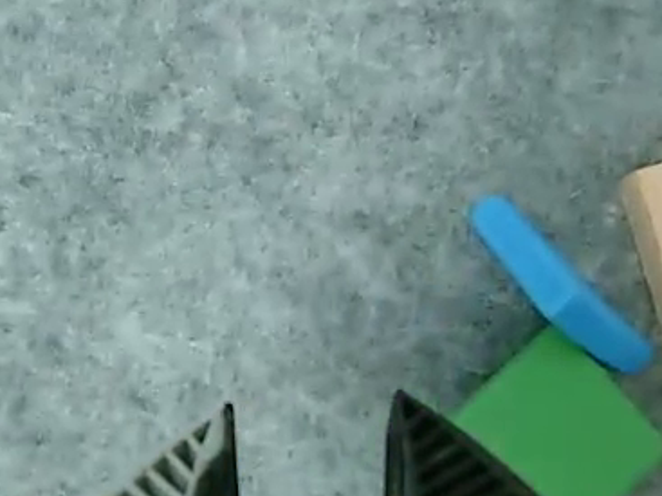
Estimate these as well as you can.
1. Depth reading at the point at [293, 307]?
about 17.7 centimeters
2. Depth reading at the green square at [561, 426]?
about 16.4 centimeters
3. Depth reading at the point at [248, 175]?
about 18.0 centimeters
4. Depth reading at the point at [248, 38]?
about 18.5 centimeters
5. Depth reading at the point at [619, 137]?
about 18.5 centimeters
